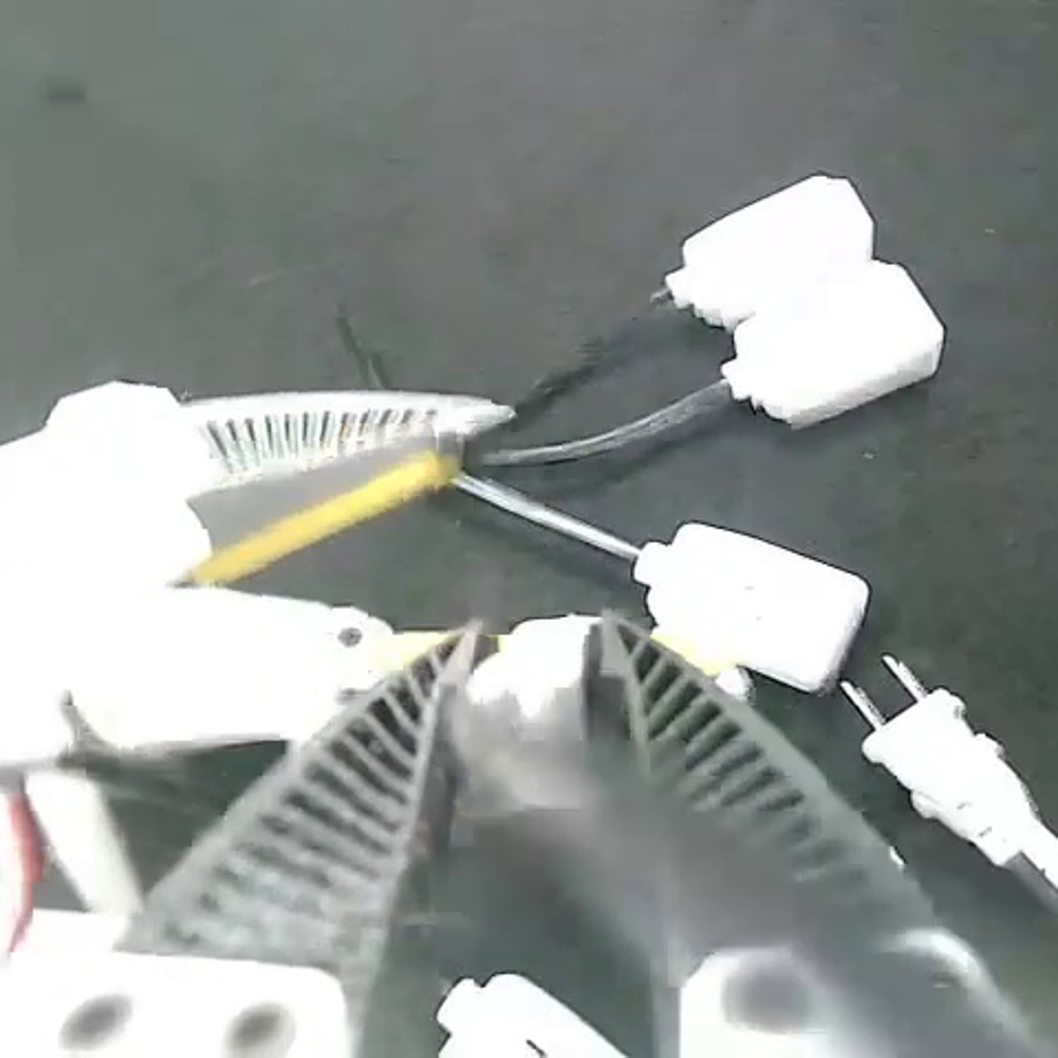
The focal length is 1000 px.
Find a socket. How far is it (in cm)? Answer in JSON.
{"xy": [752, 602], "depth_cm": 25.6}
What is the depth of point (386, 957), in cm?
8.0
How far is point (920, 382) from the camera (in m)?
0.295
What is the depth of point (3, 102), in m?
0.426
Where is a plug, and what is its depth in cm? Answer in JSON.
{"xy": [946, 772], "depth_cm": 23.3}
